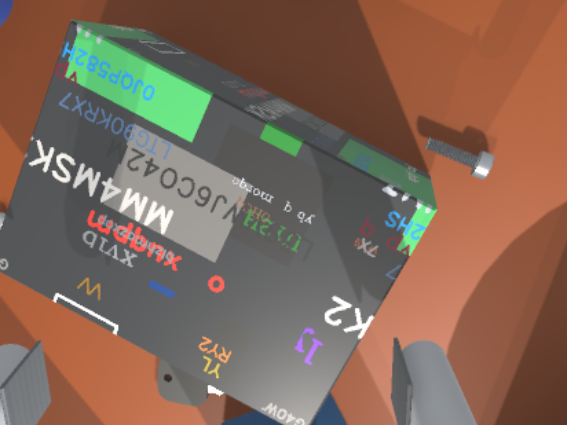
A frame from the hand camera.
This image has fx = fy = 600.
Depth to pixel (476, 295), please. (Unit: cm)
roughly 23.0 centimetres
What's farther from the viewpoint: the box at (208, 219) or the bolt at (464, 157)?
the bolt
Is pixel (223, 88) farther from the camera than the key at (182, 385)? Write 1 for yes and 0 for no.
0
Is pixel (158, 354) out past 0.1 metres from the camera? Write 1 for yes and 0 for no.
1
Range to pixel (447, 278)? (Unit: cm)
roughly 23.1 centimetres
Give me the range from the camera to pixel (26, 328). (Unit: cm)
roughly 27.4 centimetres
